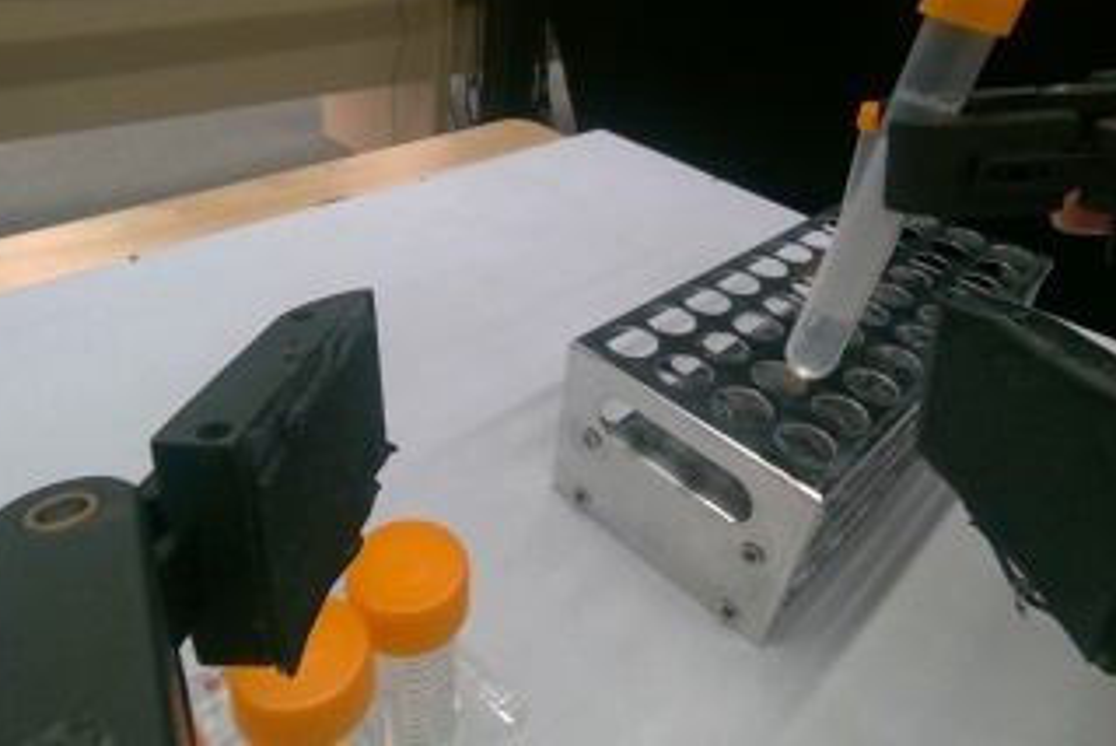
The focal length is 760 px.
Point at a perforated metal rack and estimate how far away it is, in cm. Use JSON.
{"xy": [729, 460], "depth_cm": 23.8}
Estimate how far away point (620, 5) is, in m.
1.411
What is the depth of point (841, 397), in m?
0.260
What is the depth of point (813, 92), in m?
1.154
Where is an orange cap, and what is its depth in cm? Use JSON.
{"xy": [411, 565], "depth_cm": 12.8}
